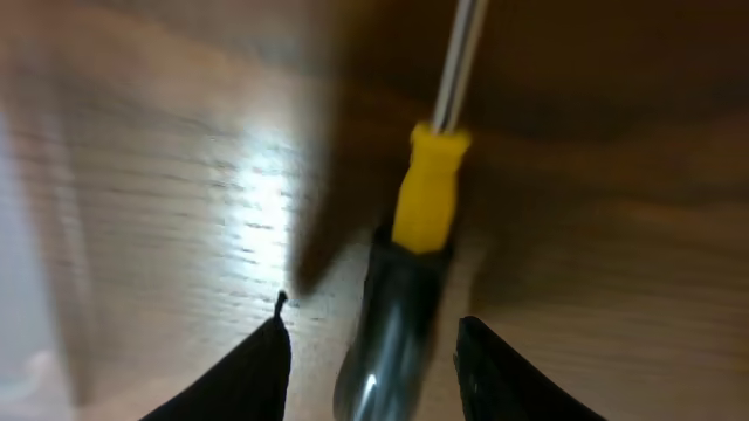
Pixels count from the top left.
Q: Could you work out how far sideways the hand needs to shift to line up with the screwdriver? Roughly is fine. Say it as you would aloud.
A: twelve millimetres right
